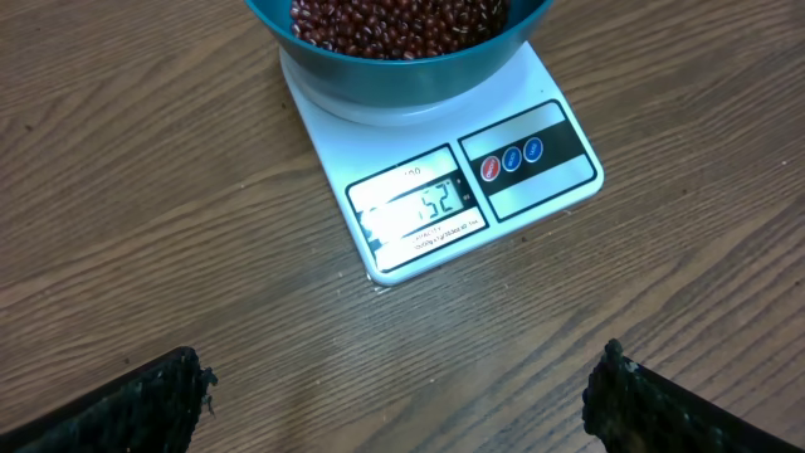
Guess how far the scale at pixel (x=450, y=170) is from the lens. In metres, please. Answer in JSON. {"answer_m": 0.240}
For the next grasp on the scale, shift left or shift right? Answer in JSON. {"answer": "right"}
